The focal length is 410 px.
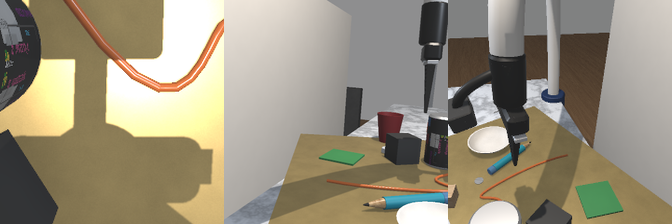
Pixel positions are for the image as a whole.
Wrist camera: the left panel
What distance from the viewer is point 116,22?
225 mm

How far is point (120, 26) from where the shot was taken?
226 millimetres

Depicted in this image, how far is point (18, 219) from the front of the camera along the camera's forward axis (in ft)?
0.638

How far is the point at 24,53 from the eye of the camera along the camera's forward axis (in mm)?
188

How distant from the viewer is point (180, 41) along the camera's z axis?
0.226 meters

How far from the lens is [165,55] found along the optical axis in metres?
0.228
